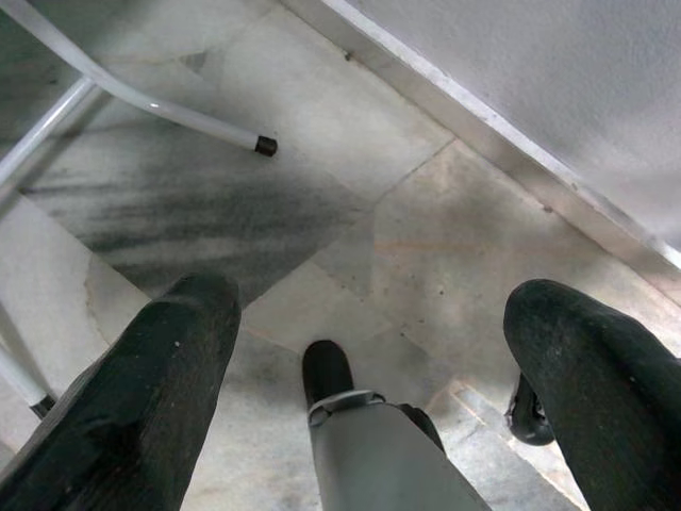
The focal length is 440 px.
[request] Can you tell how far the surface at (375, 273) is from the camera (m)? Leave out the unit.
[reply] 0.650
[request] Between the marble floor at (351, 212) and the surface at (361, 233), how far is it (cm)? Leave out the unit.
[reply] 3.6
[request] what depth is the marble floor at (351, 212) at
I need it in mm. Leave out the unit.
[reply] 663
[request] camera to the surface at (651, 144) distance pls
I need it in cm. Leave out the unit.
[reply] 45.9
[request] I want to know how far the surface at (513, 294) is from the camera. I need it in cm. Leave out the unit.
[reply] 10.2
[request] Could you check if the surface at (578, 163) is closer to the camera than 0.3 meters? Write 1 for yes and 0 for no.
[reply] 0
